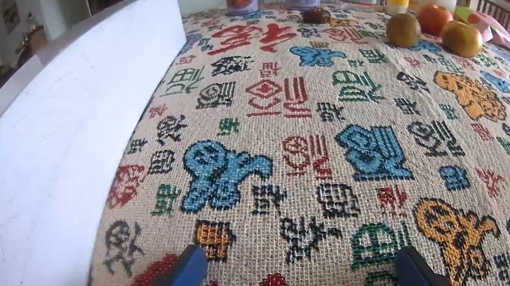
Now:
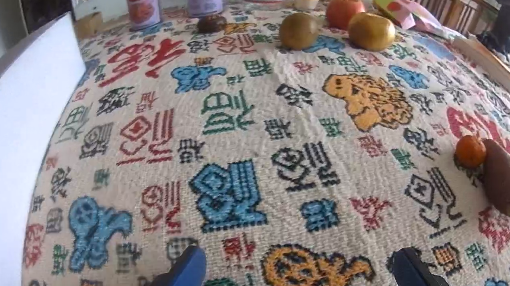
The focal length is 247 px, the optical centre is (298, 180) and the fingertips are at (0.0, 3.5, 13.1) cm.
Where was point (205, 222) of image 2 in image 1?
[356, 172]
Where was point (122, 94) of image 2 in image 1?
[239, 61]
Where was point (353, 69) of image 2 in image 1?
[452, 69]
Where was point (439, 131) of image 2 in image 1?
out of view
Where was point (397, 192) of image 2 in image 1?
[506, 170]
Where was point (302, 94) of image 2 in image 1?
[419, 83]
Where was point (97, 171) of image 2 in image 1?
[222, 119]
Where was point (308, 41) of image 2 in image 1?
[413, 40]
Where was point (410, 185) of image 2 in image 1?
out of view
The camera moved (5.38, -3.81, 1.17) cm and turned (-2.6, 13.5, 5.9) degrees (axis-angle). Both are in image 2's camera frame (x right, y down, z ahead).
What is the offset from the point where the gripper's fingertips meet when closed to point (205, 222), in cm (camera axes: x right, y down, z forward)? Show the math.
Same point in image 1: (356, 172)
Lens distortion: too large to triangulate
Depth by eye: about 13.6 cm
Right of the camera: about -5.5 cm
Down from the camera: about 2.5 cm
Offset = (right, down, depth) - fingertips = (-5.5, 2.5, 13.6) - (0.0, 3.5, 13.1) = (-5.5, -1.0, 0.5) cm
Between the fingers? no
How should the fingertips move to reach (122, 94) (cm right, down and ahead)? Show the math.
Same point in image 1: (239, 61)
Lens distortion: too large to triangulate
Depth by eye: about 19.7 cm
Right of the camera: about -18.3 cm
Down from the camera: about -8.9 cm
Offset = (right, down, depth) - fingertips = (-18.3, -8.9, 19.7) - (0.0, 3.5, 13.1) = (-18.3, -12.4, 6.6) cm
Between the fingers? no
